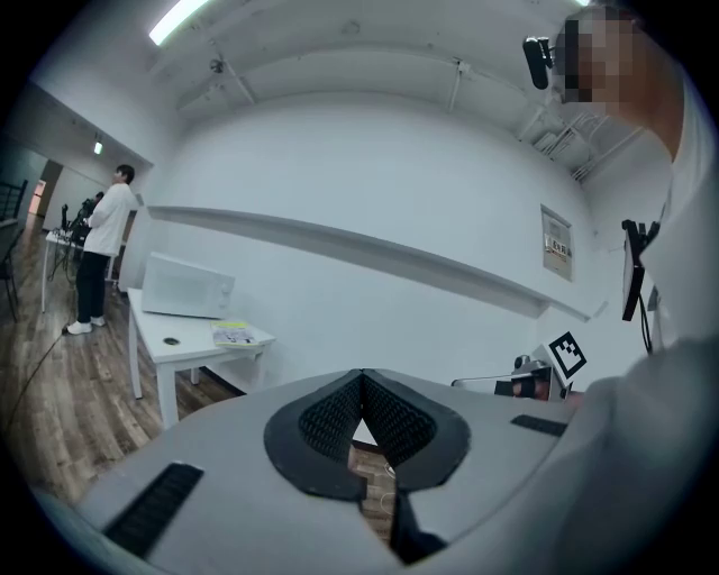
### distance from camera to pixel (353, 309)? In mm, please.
About 1108 millimetres

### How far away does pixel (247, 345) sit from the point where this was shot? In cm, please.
About 63.3 centimetres

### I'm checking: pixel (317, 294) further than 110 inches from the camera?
No

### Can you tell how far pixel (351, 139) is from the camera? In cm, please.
About 107.1 centimetres

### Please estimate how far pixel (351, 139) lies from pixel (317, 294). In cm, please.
About 121.6 centimetres

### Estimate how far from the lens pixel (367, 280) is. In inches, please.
About 43.9 inches

